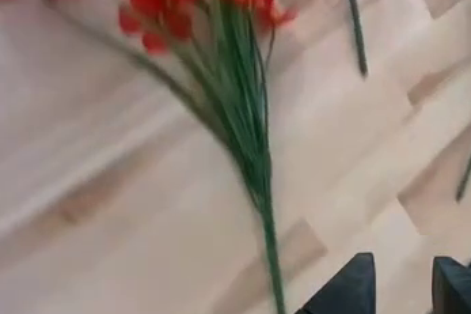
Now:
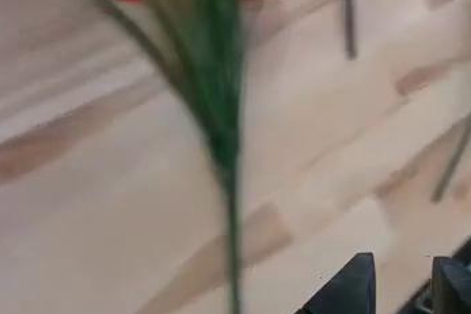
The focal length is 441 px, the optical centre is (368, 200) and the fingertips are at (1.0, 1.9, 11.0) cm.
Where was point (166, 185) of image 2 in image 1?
[208, 213]
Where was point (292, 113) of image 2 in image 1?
[314, 133]
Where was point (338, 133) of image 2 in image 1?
[358, 147]
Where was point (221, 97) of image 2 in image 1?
[247, 127]
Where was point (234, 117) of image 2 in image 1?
[261, 144]
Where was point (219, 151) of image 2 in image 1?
[249, 177]
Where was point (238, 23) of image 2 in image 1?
[257, 58]
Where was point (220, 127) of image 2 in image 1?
[249, 155]
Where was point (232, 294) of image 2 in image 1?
[277, 307]
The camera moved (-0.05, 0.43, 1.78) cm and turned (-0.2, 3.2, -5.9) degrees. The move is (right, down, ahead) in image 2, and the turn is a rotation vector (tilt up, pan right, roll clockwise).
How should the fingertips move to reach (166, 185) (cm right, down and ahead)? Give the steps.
Same point in image 1: (208, 213)
Lens distortion: small
Without the rotation = (208, 213) rotated by (0.2, -3.2, 5.9) degrees = (179, 194)
Shift in x = 179 - 166 = 13 px
Pixels from centre = 179 - 368 = -189 px
Depth = (focal length · move right - pixels from centre · move ahead) / shift = (441 · (-0.05) - (-189) · 1.78) / 13 = (-22.05 - (-336.42)) / 13 = 314.37 / 13 = 24.2 cm
Right of the camera = (x - centre x) · depth / focal length = (166 - 368) · 24.2 / 441 = -11.1 cm
Down from the camera = (y - centre y) · depth / focal length = (185 - 200) · 24.2 / 441 = -0.8 cm
From the fingertips = (right, down, depth) - fingertips = (-11.1, -0.8, 24.2) - (1.0, 1.9, 11.0) = (-12.1, -2.7, 13.2) cm
Between the fingers? no
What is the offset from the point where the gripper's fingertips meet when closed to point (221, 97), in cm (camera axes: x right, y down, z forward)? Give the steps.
Same point in image 1: (247, 127)
Lens distortion: small
Without the rotation = (247, 127) rotated by (0.2, -3.2, 5.9) degrees = (228, 111)
Shift in y = 111 - 97 = 14 px
Pixels from centre = 111 - 200 = -89 px
Depth = (focal length · move down - pixels from centre · move ahead) / shift = (441 · 0.43 - (-89) · 1.78) / 14 = (189.63 - (-158.42)) / 14 = 348.05 / 14 = 24.9 cm
Right of the camera = (x - centre x) · depth / focal length = (221 - 368) · 24.9 / 441 = -8.3 cm
Down from the camera = (y - centre y) · depth / focal length = (97 - 200) · 24.9 / 441 = -5.8 cm
From the fingertips = (right, down, depth) - fingertips = (-8.3, -5.8, 24.9) - (1.0, 1.9, 11.0) = (-9.3, -7.7, 13.9) cm
Between the fingers? no
